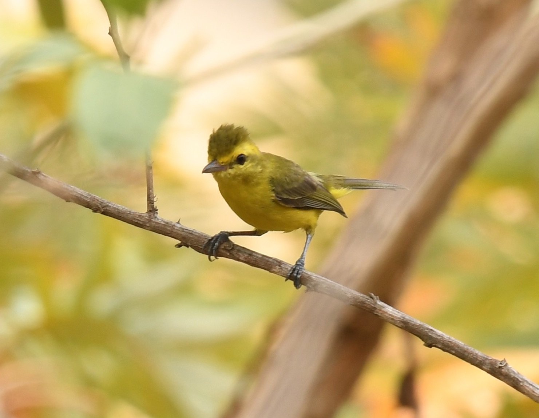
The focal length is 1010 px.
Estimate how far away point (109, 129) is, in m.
0.49
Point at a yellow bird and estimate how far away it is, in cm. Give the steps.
Position in the image: (273, 191)
Opposite edges: (207, 165), (346, 217)
Apparent size = √((346 − 207)² + (217 − 165)²) = 148 px
True size ≈ 9.4 cm
Distance from the camera = focal length × true size / apparent size = 1010 × 9.4 / 148 = 64.1 cm
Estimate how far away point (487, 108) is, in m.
0.60
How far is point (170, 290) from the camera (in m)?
0.72
